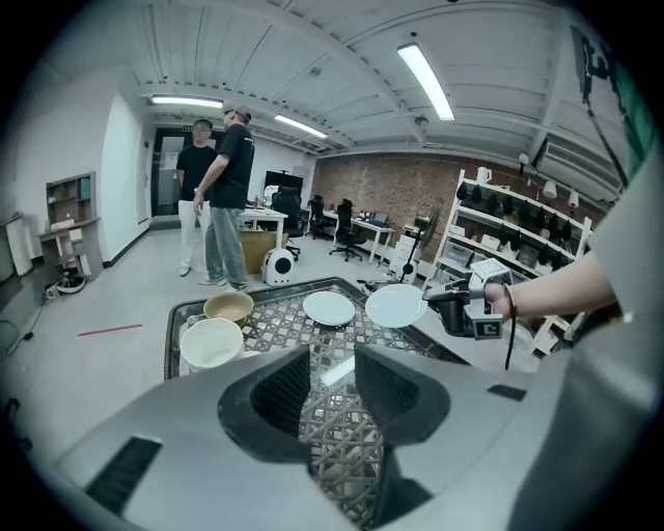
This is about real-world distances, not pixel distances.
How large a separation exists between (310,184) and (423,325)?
526.0cm

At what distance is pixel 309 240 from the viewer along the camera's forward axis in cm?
404.9

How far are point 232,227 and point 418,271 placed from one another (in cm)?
322.4

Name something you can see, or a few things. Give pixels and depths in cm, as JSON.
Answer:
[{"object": "resting plate", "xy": [329, 307], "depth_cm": 48.9}]

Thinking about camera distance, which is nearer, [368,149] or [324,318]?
[324,318]

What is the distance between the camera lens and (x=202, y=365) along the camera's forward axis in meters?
0.16

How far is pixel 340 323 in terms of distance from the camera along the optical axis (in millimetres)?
427

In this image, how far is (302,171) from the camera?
182.58 inches

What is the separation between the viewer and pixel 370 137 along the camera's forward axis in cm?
315.1

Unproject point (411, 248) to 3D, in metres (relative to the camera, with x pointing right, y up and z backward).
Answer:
(1.454, 0.365, -2.571)

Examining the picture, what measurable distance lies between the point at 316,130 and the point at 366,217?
229.9 centimetres

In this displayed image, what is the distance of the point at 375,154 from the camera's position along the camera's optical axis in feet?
10.94

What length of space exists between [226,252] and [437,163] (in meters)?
3.76

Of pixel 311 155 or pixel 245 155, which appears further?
pixel 311 155

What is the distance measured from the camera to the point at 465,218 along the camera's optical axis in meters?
2.17

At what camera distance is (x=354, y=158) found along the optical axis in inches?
149.83

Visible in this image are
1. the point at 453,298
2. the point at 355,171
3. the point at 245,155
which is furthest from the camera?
the point at 355,171

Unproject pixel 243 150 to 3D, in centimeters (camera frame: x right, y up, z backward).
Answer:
(-61.5, 84.9, -88.1)
